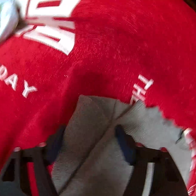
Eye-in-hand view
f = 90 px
<question>Range to the beige garment at (92, 135)? A rough figure will do.</question>
<answer>10 centimeters</answer>
<question>Say whether the point at (103, 146) sits closer to the lens than the point at (158, 95) does.</question>
<answer>yes</answer>
<question>What distance separates the point at (110, 154) from the camera? A rough figure will do.</question>
<answer>9 centimeters</answer>
<question>Give the depth of the point at (31, 114) relative to the camera. A rough figure will do.</question>
<answer>12 centimeters</answer>
<question>What distance separates the point at (163, 115) from the camera? A rough figure will do.</question>
<answer>17 centimeters</answer>
